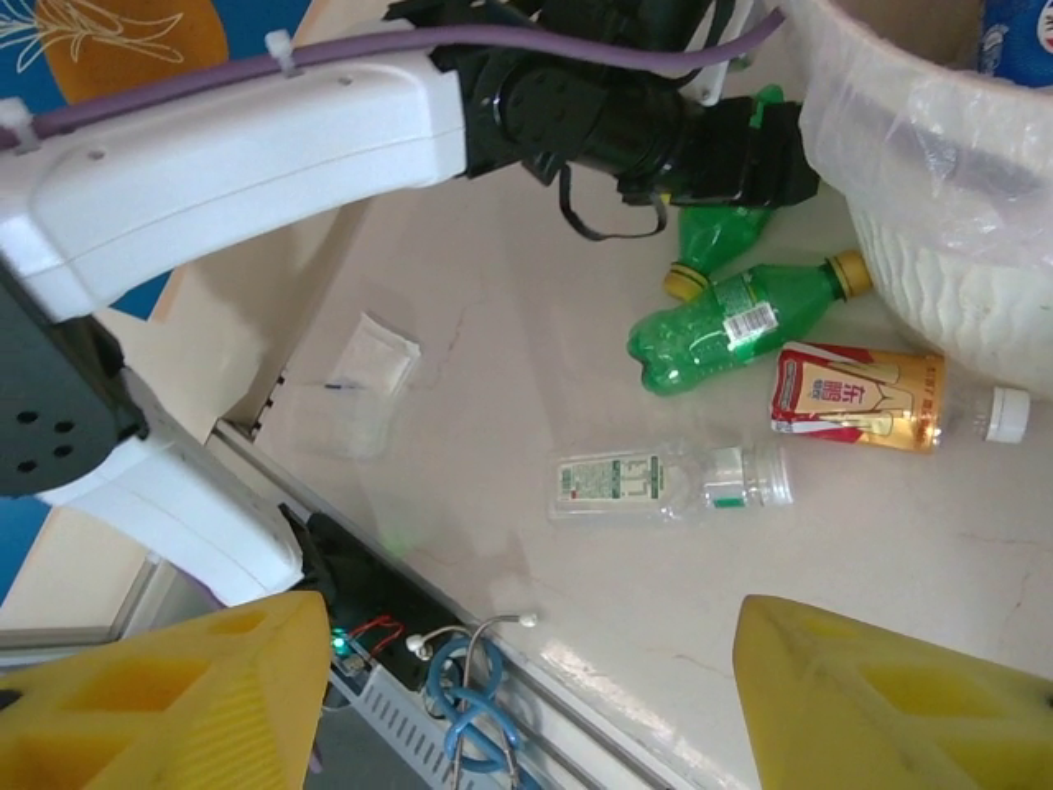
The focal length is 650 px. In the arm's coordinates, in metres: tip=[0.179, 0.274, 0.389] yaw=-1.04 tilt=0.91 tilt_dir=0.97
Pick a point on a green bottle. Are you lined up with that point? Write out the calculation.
Green bottle: pixel (754, 311)
Spot straight below the gripper: (813, 622)
Offset right in the picture ≈ -0.005 m
Offset up in the picture ≈ 0.189 m
Picture right, in the arm's axes = (cos(yaw), sin(yaw)) = (cos(-1.04), sin(-1.04)) = (0.506, -0.862)
Picture up, in the arm's axes = (-sin(yaw), cos(yaw)) = (0.862, 0.506)
Move = offset right × picture right + offset up × picture up = -0.005 × (0.506, -0.862) + 0.189 × (0.862, 0.506) = (0.160, 0.100) m
Target = tip + move = (0.179, 0.274) + (0.160, 0.100) = (0.339, 0.374) m
Distance to move = √(0.160² + 0.100²) = 0.189 m
Lined up (within 0.02 m)? 0.189 ≥ 0.02, so no
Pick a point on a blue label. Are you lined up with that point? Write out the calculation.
Blue label: pixel (1017, 25)
Spot straight below the gripper: (813, 622)
Offset right in the picture ≈ 0.116 m
Offset up in the picture ≈ 0.202 m
Picture right, in the arm's axes = (cos(yaw), sin(yaw)) = (cos(-1.04), sin(-1.04)) = (0.506, -0.862)
Picture up, in the arm's axes = (-sin(yaw), cos(yaw)) = (0.862, 0.506)
Move = offset right × picture right + offset up × picture up = 0.116 × (0.506, -0.862) + 0.202 × (0.862, 0.506) = (0.233, 0.002) m
Target = tip + move = (0.179, 0.274) + (0.233, 0.002) = (0.412, 0.276) m
Distance to move = √(0.233² + 0.002²) = 0.233 m
Lined up (within 0.02 m)? 0.233 ≥ 0.02, so no
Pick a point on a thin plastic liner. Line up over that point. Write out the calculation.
Thin plastic liner: pixel (938, 152)
Spot straight below the gripper: (813, 622)
Offset right in the picture ≈ 0.076 m
Offset up in the picture ≈ 0.121 m
Picture right, in the arm's axes = (cos(yaw), sin(yaw)) = (cos(-1.04), sin(-1.04)) = (0.506, -0.862)
Picture up, in the arm's axes = (-sin(yaw), cos(yaw)) = (0.862, 0.506)
Move = offset right × picture right + offset up × picture up = 0.076 × (0.506, -0.862) + 0.121 × (0.862, 0.506) = (0.143, -0.004) m
Target = tip + move = (0.179, 0.274) + (0.143, -0.004) = (0.322, 0.270) m
Distance to move = √(0.143² + (-0.004)²) = 0.143 m
Lined up already (within 0.02 m)? 0.143 ≥ 0.02, so no
